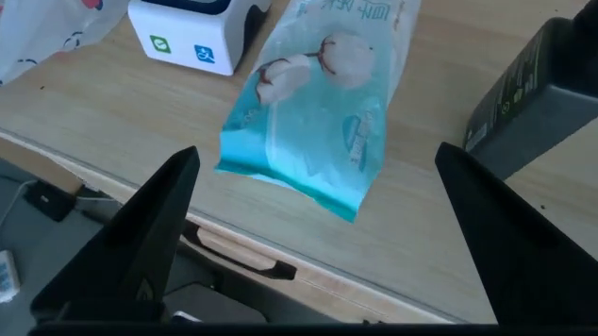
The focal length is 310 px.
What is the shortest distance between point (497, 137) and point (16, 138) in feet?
1.31

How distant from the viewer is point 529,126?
0.18 m

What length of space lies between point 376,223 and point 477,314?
0.09 m

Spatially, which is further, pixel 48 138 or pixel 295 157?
pixel 48 138

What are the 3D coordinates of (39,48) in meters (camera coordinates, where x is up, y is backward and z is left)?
(0.107, -0.273, 0.233)

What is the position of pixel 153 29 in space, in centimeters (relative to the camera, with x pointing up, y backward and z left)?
(12.2, -26.9, 12.8)

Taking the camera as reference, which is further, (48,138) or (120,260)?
(48,138)

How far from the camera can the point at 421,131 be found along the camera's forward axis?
282mm

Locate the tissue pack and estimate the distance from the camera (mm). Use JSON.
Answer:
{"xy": [317, 102], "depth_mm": 197}

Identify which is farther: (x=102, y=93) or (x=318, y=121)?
(x=102, y=93)

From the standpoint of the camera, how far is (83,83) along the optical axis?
1.012 ft

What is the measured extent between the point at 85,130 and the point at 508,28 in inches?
17.41

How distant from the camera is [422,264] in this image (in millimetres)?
235

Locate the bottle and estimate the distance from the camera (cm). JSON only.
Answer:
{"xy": [534, 102], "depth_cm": 17.1}

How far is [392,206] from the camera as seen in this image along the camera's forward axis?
0.835 feet

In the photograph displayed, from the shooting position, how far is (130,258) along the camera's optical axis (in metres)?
0.08

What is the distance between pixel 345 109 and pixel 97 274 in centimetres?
16.0

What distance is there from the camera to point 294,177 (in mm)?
193

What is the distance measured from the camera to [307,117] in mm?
194
